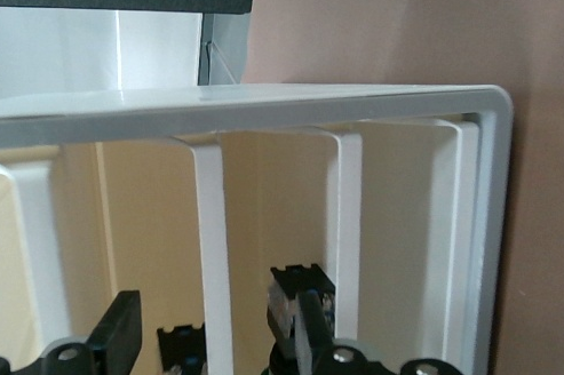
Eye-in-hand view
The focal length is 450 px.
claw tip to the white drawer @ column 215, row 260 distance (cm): 3.7
